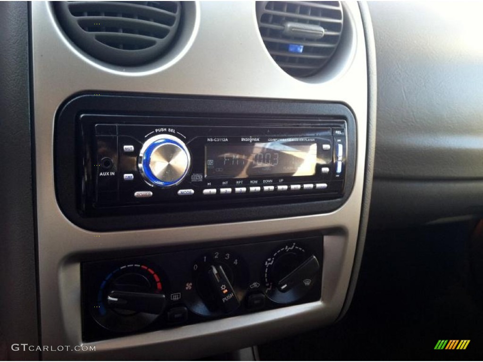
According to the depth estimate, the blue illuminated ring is 0.412 m from the camera.
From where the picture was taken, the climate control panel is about 0.474 m away.
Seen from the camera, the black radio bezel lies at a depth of 0.423 m.
